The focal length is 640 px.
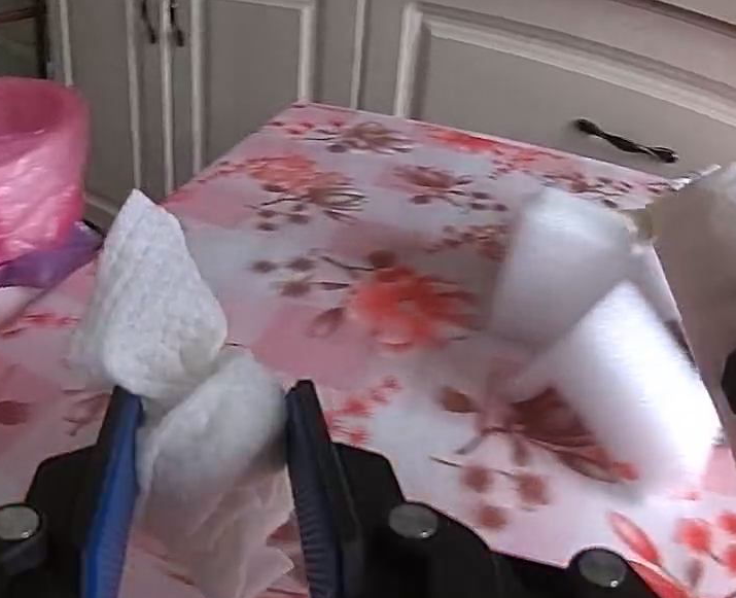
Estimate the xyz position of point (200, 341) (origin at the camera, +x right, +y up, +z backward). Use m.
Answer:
(-0.032, -0.008, -0.118)

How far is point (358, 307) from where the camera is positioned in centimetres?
34.1

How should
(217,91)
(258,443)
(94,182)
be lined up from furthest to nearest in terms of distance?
1. (94,182)
2. (217,91)
3. (258,443)

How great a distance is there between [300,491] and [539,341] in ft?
0.833

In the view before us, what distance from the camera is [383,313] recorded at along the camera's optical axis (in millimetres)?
340

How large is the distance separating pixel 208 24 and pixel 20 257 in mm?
748

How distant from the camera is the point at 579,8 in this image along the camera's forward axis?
64.5 cm

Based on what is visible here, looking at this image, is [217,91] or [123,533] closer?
[123,533]

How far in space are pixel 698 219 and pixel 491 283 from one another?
0.783ft

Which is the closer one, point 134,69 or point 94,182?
point 134,69

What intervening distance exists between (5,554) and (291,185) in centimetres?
41.1

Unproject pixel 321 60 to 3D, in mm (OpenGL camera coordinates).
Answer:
(-57, 336, -854)

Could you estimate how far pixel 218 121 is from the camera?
1.004 m

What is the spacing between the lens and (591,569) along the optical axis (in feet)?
0.253

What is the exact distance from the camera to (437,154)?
1.794 feet

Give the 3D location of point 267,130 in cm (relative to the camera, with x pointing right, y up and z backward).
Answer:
(-8.8, 15.2, -55.4)

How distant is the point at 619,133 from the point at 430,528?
713mm

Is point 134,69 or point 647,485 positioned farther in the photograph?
point 134,69

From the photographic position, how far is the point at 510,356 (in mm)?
321

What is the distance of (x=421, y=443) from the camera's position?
26.6 cm

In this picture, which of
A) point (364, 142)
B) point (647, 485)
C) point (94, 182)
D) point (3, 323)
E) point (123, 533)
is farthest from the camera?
point (94, 182)

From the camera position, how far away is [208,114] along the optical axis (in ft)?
3.315

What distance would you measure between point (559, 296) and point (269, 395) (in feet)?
0.761
